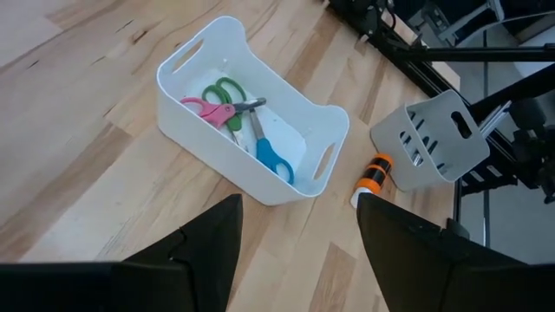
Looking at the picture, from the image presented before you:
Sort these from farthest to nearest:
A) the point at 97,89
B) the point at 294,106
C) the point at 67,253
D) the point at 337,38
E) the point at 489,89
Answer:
the point at 489,89 > the point at 337,38 > the point at 294,106 > the point at 97,89 > the point at 67,253

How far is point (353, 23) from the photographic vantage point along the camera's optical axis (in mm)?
576

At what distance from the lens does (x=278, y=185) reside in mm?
278

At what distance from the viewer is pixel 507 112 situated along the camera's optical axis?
0.59 m

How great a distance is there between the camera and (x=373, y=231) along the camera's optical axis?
0.304ft

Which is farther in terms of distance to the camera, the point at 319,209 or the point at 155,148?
the point at 319,209

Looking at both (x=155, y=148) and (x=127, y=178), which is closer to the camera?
(x=127, y=178)

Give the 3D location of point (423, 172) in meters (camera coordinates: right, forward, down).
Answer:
(0.217, 0.420, 0.021)

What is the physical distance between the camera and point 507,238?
2216mm

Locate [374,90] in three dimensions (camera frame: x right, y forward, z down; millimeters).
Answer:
(184, 543, -132)

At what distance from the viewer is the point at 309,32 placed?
1.676ft

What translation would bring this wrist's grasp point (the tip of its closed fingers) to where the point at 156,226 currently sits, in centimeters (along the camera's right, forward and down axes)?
(-13.2, 16.7, 4.8)

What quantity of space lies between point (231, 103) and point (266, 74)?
57mm

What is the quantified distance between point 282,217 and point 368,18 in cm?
46.3

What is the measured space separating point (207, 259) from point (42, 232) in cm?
25.0

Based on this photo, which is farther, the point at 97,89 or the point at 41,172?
the point at 97,89

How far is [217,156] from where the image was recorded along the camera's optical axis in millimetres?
293

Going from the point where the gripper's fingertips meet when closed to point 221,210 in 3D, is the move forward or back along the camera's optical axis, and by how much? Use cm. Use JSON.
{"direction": "back", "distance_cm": 2.2}

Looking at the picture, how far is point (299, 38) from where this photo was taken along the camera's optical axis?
49.2 centimetres

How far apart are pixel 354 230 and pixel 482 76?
371.0cm

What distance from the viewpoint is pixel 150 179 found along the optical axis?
28.9 cm

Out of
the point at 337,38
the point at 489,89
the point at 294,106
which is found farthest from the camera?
the point at 489,89

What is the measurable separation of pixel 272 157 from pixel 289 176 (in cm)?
3.3

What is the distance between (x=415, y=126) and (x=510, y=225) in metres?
2.47

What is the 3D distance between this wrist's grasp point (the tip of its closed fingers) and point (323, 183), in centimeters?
18.6

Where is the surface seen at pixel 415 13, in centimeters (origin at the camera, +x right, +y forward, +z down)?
(110.0, 224.2, -117.2)

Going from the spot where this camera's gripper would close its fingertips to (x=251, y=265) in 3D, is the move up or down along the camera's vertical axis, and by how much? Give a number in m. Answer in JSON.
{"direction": "down", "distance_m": 0.098}
